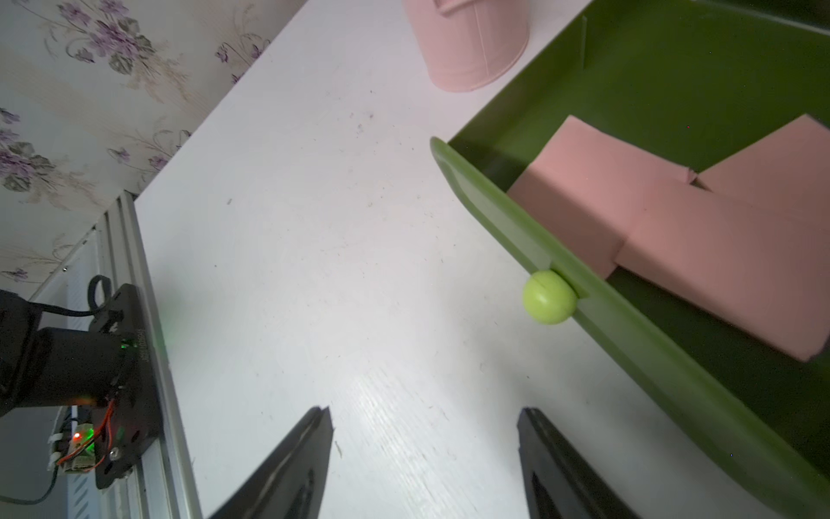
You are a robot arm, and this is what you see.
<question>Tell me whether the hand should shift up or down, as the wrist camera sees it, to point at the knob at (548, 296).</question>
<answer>Up.</answer>
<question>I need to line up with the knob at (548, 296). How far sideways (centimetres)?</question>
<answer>5.7 cm to the right.</answer>
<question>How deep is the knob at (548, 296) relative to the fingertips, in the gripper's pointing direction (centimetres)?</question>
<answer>4.6 cm.</answer>
